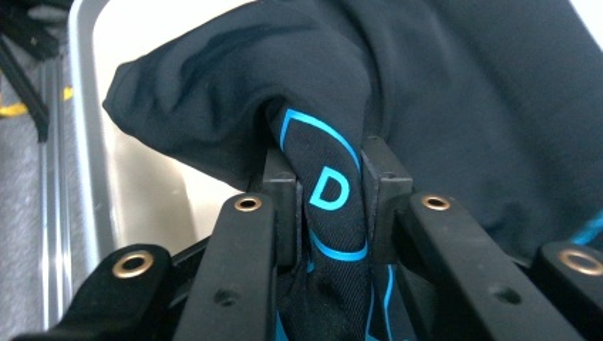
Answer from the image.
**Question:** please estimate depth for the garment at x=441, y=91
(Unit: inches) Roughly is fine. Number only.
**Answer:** 5

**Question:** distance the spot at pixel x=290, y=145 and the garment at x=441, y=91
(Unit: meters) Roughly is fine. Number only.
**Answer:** 0.08

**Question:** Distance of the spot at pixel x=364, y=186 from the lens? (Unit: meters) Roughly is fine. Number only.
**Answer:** 0.09

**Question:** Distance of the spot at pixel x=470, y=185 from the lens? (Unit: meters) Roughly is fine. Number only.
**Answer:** 0.13

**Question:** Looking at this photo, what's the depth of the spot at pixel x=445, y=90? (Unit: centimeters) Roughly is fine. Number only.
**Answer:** 13

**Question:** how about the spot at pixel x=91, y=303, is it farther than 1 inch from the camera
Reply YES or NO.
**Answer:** YES.

